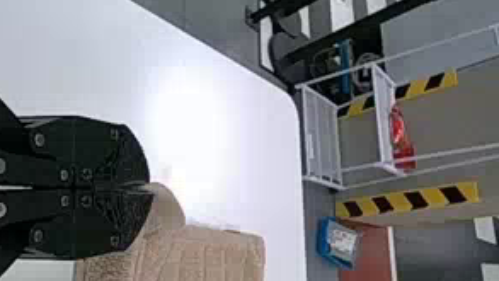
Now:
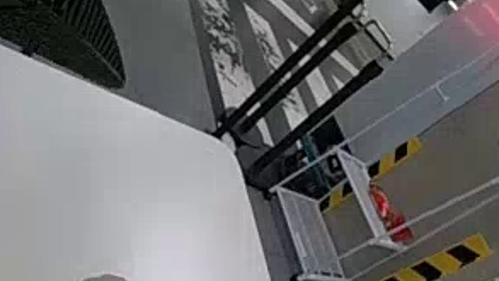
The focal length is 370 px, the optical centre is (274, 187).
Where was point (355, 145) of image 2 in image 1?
[391, 64]
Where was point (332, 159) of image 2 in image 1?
[365, 70]
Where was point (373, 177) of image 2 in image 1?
[398, 100]
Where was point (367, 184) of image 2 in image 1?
[390, 107]
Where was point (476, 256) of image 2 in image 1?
[464, 200]
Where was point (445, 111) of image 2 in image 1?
[494, 53]
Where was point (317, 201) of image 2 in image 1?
[337, 107]
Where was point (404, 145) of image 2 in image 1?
[440, 76]
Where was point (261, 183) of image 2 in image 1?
[289, 77]
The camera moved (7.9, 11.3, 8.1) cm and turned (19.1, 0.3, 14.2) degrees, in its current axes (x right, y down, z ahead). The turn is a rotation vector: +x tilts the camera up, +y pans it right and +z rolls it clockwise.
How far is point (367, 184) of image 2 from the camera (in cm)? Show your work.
Match in image 1: (390, 107)
Lens distortion: small
Corrected for the turn = (390, 107) rotated by (-19.1, -0.3, -14.2) degrees = (377, 205)
Parallax in y = 205 - 184 = 21 px
Pixels from centre = 205 - 187 = 18 px
Depth = (focal length × move down - pixels from centre × move ahead) / parallax = (370 × 11.3 - 18 × 8.1) / 21 = (4181 - 145.8) / 21 = 4035.2 / 21 = 192.2 cm
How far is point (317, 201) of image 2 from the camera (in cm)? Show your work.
Match in image 1: (337, 107)
Lens distortion: small
Corrected for the turn = (337, 107) rotated by (-19.1, -0.3, -14.2) degrees = (328, 218)
Parallax in y = 218 - 201 = 17 px
Pixels from centre = 218 - 187 = 31 px
Depth = (focal length × move down - pixels from centre × move ahead) / parallax = (370 × 11.3 - 31 × 8.1) / 17 = (4181 - 251.1) / 17 = 3929.9 / 17 = 231.2 cm
